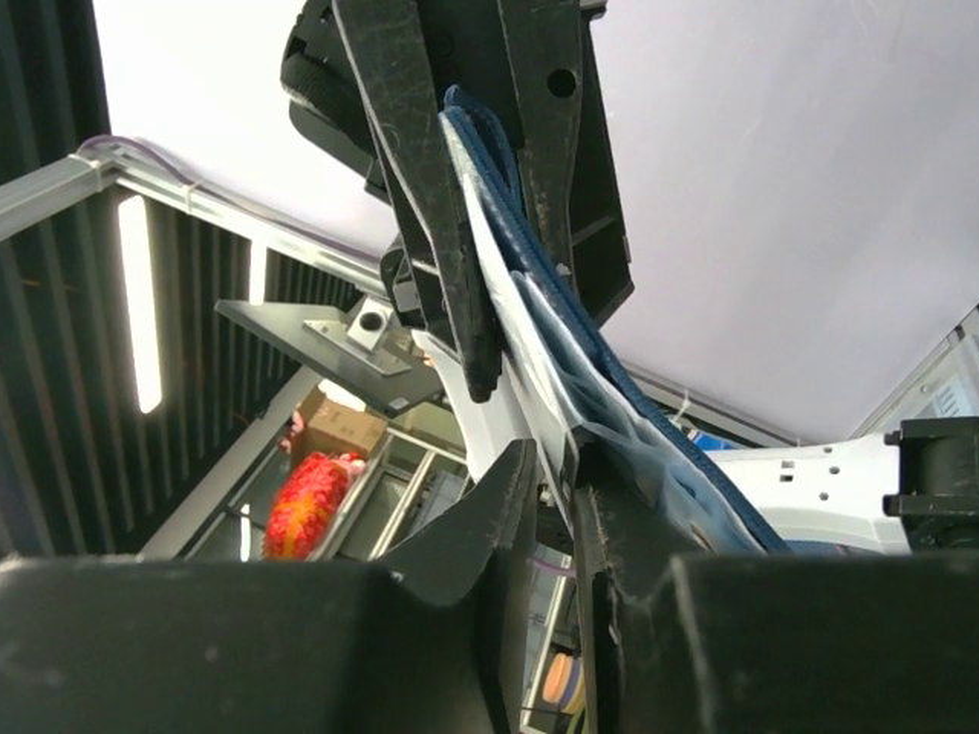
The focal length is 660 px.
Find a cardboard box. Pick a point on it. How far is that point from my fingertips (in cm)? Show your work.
Where the fingertips would meet: pixel (550, 455), depth ≈ 14.9 cm
Cardboard box: pixel (344, 428), depth ≈ 426.4 cm
Ahead = object depth - fingertip depth = 426.4 - 14.9 = 411.5 cm
Right of the fingertips ≈ -140.9 cm
Down from the fingertips ≈ 32.9 cm
Distance = sqrt(ahead^2 + right^2 + down^2) = sqrt(411.5^2 + (-140.9)^2 + 32.9^2) = 436.2 cm
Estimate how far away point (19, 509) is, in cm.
272.5
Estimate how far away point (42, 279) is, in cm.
234.8
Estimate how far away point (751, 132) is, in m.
0.59
